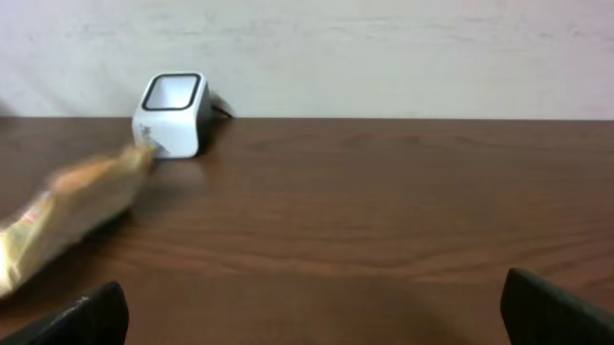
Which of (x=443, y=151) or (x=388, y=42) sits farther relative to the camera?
(x=388, y=42)

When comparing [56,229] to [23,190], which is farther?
[23,190]

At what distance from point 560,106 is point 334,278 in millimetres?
488

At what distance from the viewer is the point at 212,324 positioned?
0.911 ft

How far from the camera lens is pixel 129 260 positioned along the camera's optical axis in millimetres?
340

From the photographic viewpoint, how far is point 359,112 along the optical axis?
0.603m

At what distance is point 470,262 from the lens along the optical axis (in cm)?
32.3

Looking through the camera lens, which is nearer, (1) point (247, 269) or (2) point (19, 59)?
(1) point (247, 269)

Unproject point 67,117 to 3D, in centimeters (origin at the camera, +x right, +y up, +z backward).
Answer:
(-42.8, 9.8, -65.4)

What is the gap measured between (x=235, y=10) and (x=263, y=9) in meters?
0.042

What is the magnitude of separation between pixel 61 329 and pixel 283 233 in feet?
0.978

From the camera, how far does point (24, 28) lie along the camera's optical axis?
581 mm

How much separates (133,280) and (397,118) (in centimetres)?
45.0

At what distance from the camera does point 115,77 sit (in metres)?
0.610

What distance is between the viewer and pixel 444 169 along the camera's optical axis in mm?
458

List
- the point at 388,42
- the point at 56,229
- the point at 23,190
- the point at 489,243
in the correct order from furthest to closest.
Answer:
the point at 388,42
the point at 23,190
the point at 489,243
the point at 56,229

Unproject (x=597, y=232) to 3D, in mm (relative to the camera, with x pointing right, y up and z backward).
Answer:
(280, -57, -351)

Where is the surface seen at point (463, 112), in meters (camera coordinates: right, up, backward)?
(0.250, 0.095, -0.587)

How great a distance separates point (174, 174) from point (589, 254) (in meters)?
0.454

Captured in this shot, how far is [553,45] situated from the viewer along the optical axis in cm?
52.4

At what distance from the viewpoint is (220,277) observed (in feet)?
1.045

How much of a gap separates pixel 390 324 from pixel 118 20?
570 millimetres

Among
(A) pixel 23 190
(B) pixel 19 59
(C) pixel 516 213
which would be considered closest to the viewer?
(C) pixel 516 213
